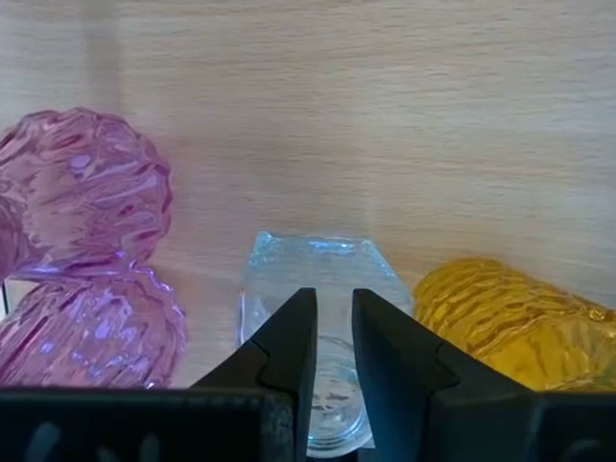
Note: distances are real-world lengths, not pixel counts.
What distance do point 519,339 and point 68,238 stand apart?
5.17 inches

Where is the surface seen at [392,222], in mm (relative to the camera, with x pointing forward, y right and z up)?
(188, 38, 4)

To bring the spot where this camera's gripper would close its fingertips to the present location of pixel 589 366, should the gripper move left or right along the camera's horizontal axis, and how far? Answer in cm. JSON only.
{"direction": "right", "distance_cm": 7.2}

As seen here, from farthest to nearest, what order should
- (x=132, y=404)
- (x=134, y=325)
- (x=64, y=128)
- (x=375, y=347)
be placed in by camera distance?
(x=134, y=325), (x=64, y=128), (x=375, y=347), (x=132, y=404)

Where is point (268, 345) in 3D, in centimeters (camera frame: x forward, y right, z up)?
(7.1, -0.7, -2.0)

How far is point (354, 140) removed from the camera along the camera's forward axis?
17.9cm

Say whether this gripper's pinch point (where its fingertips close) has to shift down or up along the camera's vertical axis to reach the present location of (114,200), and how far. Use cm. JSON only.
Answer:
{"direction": "up", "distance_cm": 2.9}

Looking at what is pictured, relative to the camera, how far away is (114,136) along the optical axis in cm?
13.2

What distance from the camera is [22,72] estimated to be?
167mm

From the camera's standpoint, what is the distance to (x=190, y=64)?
170 millimetres

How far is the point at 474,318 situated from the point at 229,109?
125mm

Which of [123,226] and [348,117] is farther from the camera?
[348,117]

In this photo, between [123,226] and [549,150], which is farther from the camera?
[549,150]

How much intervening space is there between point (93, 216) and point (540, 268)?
0.621 ft

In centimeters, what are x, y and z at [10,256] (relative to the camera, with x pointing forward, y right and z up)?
(8.6, -6.3, -0.5)

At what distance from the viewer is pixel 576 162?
0.609 feet

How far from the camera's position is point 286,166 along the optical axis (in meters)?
0.180

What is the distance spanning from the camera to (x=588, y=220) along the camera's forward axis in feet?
0.629

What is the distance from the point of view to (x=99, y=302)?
137 millimetres

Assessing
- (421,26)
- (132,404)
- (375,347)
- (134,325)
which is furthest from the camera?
(421,26)

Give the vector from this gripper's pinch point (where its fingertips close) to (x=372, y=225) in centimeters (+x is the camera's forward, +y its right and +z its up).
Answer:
(7.8, 2.1, 2.3)

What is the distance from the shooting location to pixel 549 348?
0.399ft

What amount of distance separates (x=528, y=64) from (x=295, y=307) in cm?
15.4

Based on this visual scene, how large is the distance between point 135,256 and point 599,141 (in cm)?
19.8

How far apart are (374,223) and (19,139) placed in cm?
13.4

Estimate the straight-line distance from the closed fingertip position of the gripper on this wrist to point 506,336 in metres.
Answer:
0.057

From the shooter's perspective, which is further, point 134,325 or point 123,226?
point 134,325
